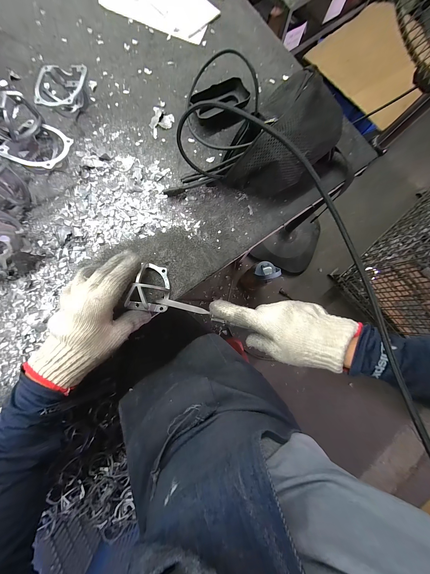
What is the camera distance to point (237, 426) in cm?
31.9

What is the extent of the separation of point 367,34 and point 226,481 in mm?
1679

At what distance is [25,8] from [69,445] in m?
1.18

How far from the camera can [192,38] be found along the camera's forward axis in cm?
40.7

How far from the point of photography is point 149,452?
0.35 meters

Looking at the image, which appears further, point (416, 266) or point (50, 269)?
point (416, 266)

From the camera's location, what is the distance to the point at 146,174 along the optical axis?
0.36 meters

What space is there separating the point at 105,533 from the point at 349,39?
99.44 inches

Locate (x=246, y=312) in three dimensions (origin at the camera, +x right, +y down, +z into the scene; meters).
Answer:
(0.045, 0.037, 0.290)

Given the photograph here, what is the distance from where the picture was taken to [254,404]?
0.37 meters

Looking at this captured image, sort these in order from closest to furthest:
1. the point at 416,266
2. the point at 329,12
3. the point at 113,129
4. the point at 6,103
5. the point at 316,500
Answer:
1. the point at 316,500
2. the point at 6,103
3. the point at 113,129
4. the point at 416,266
5. the point at 329,12

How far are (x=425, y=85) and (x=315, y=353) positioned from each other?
0.46 m

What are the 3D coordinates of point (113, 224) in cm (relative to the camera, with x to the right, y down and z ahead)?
(-17.3, -10.7, 34.4)

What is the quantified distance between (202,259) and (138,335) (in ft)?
1.03

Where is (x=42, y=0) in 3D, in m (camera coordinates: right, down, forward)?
(-0.340, -0.564, 0.395)

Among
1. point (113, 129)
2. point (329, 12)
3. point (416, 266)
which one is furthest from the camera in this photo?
point (329, 12)

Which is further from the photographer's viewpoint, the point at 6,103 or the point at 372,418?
the point at 372,418

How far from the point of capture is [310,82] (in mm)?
312

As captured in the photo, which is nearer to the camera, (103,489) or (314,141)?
(314,141)

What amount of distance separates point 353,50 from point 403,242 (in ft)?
3.19

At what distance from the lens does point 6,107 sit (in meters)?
0.28

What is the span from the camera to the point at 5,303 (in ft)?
1.03

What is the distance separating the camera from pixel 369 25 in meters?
0.91
